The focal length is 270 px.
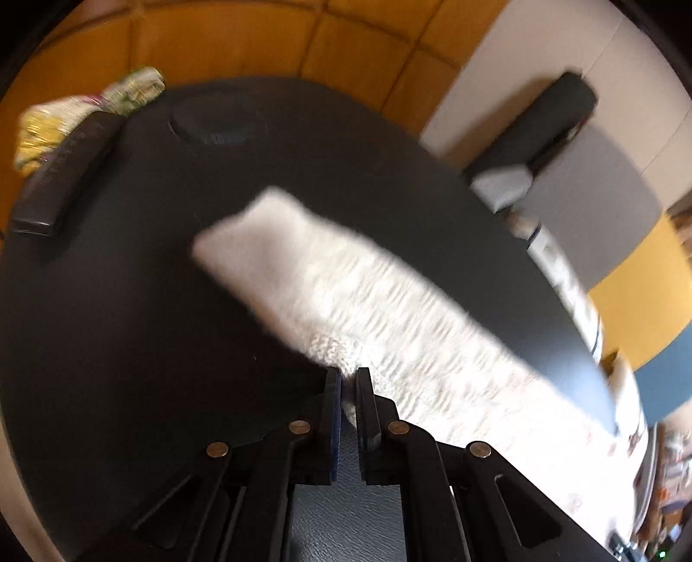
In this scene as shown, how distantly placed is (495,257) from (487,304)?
8.4 centimetres

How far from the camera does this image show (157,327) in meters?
0.125

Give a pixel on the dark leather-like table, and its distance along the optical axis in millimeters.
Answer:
[130,303], 125 millimeters

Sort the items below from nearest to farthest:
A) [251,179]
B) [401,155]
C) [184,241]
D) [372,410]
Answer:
1. [372,410]
2. [184,241]
3. [251,179]
4. [401,155]

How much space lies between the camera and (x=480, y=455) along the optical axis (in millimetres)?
60

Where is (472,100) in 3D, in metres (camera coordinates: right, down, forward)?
(0.528, -0.831, 0.764)

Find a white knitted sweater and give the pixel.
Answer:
(346, 280)

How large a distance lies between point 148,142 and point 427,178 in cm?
34.2

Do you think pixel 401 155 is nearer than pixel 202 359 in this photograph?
No

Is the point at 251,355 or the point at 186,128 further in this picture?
the point at 186,128

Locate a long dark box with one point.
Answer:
(65, 174)

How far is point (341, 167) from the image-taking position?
0.830 ft

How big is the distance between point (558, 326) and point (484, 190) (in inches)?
10.73

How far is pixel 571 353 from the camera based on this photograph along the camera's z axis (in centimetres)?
26.2

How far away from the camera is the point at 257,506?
4.6 centimetres

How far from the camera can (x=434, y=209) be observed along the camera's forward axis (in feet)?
0.901

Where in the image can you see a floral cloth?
[86,108]

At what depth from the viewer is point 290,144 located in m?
0.248

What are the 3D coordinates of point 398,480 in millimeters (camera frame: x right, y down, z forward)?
(16, 53, 64)

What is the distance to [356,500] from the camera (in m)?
0.120

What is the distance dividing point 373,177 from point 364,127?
0.444 feet
